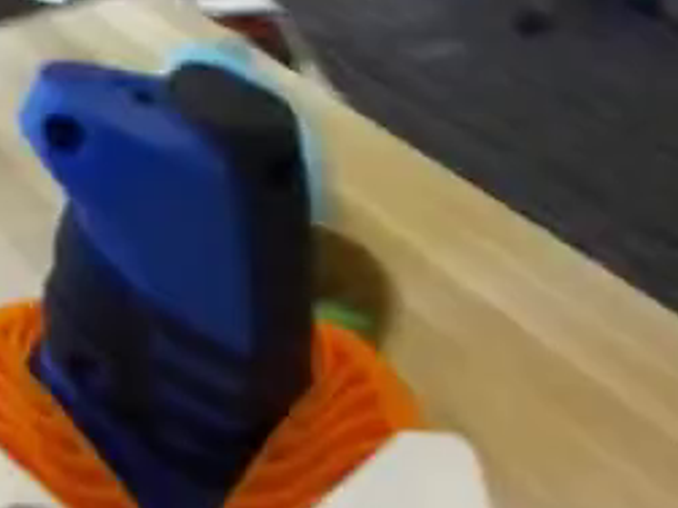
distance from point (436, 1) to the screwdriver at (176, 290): 3017 millimetres
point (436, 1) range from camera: 3055 millimetres
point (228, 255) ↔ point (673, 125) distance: 2554 millimetres
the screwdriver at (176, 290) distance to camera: 150 millimetres
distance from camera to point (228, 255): 148 millimetres
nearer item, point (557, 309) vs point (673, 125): point (557, 309)
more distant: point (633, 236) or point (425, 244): point (633, 236)
